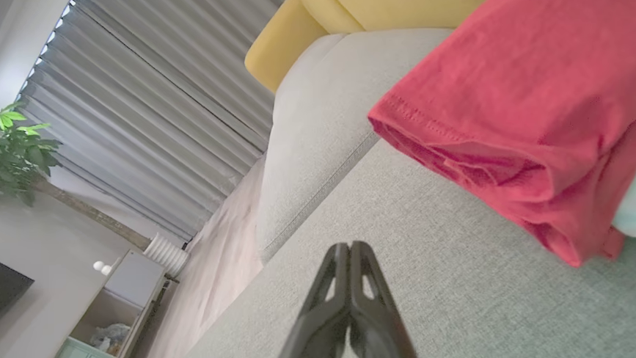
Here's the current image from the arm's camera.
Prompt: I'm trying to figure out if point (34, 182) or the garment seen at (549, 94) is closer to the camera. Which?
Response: The garment seen at (549, 94) is closest.

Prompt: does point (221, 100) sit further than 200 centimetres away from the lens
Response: yes

